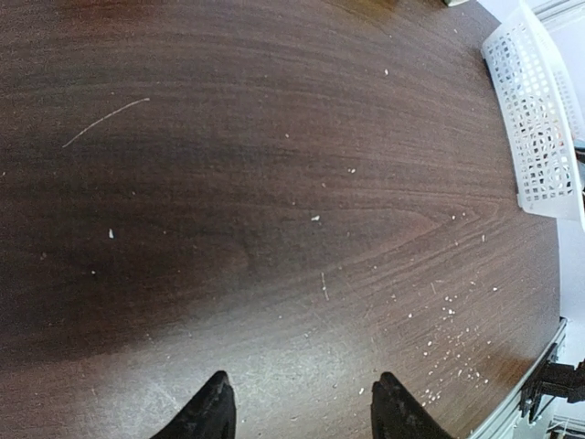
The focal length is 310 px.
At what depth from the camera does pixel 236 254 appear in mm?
168

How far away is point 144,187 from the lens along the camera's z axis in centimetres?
14.6

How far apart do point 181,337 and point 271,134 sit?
0.130 metres

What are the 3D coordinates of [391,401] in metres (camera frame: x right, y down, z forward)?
(0.025, 0.047, 0.072)

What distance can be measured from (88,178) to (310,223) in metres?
0.133

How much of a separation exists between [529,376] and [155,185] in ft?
1.953

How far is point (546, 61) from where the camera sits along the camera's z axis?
0.912 ft

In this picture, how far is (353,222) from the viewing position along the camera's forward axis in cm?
21.0

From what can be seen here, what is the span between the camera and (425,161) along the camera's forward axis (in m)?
0.259

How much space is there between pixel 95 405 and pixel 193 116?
0.556 feet

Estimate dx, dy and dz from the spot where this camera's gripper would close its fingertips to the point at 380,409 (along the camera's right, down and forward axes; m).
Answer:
(0.023, 0.002, -0.013)

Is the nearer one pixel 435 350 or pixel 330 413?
pixel 330 413

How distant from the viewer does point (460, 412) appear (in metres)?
0.271

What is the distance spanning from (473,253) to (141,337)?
0.309m

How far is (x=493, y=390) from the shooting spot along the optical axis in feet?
1.024

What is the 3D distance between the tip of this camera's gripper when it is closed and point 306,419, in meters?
0.115

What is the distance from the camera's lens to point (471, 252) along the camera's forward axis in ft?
0.945

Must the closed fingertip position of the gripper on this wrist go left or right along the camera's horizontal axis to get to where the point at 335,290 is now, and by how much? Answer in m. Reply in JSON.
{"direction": "right", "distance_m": 0.022}

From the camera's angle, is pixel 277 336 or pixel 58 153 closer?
pixel 58 153

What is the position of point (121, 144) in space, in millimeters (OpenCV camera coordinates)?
(-95, -44, 140)

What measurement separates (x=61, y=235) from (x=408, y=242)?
236 mm

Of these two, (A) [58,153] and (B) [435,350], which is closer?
(A) [58,153]

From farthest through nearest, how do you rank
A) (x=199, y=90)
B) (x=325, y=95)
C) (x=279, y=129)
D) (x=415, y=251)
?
(x=415, y=251) → (x=325, y=95) → (x=279, y=129) → (x=199, y=90)

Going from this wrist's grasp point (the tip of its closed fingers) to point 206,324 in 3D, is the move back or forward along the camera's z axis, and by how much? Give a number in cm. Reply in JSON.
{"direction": "forward", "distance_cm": 6.3}

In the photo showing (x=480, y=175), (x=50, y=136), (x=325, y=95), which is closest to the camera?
(x=50, y=136)

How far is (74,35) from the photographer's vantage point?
0.124 metres

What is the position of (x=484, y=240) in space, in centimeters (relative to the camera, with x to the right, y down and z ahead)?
(21.0, 1.3, 30.7)
